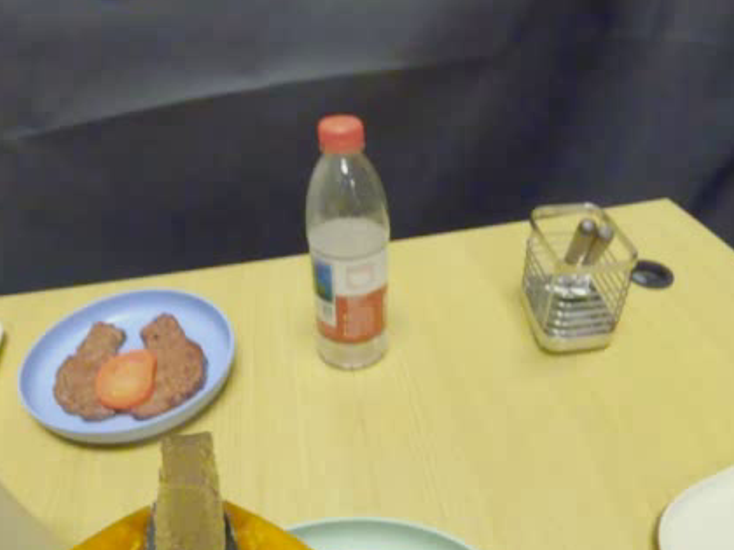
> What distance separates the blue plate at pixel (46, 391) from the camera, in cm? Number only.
44.5
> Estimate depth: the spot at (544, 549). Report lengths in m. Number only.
0.317
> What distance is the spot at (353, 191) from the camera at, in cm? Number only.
40.3
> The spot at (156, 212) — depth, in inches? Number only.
28.1
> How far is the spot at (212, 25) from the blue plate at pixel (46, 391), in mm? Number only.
523
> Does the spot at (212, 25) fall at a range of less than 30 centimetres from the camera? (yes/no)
No.
